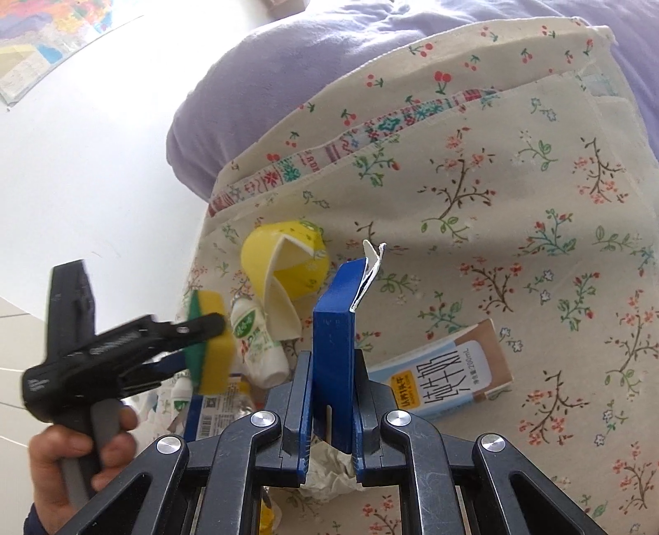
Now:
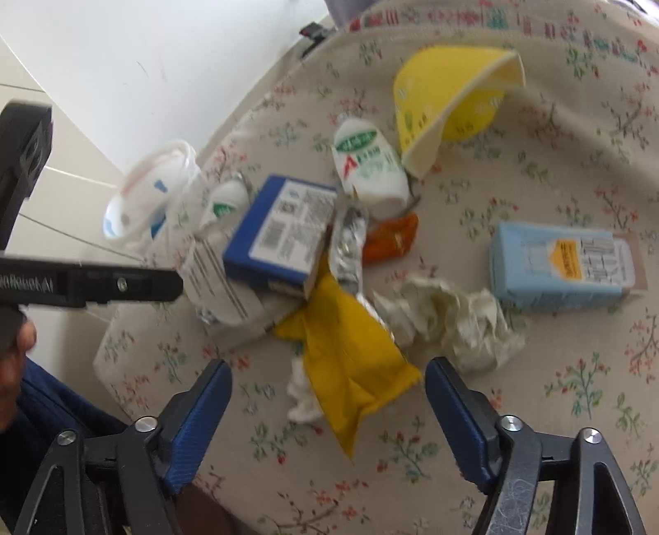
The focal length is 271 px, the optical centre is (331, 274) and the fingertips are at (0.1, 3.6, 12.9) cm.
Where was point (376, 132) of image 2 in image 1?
[254, 310]
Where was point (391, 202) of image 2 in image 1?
[275, 374]
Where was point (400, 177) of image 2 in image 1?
[275, 351]
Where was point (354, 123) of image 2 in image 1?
[239, 306]
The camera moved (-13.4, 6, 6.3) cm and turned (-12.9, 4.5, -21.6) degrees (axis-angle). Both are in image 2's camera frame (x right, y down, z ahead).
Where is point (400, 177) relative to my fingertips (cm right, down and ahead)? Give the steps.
Same point in image 1: (275, 351)
Lens distortion: small
With the camera's turn undone = (275, 351) rotated by (12.9, -4.5, 21.6) degrees = (242, 261)
Shift in x = 242 - 400 = -158 px
Pixels from centre = 242 - 331 = -89 px
Depth = (focal length * move right - pixels from centre * move ahead) / shift = (271 * (-13.4) - (-89) * 6.3) / (-158) = (-3631.4 - (-560.7)) / (-158) = -3070.7 / (-158) = 19.4 cm
Right of the camera: about 5.3 cm
Down from the camera: about -7.5 cm
From the fingertips = (right, down, depth) - fingertips = (5.3, -7.5, 19.4) - (0.1, 3.6, 12.9) = (5.2, -11.1, 6.5) cm
Between the fingers? no
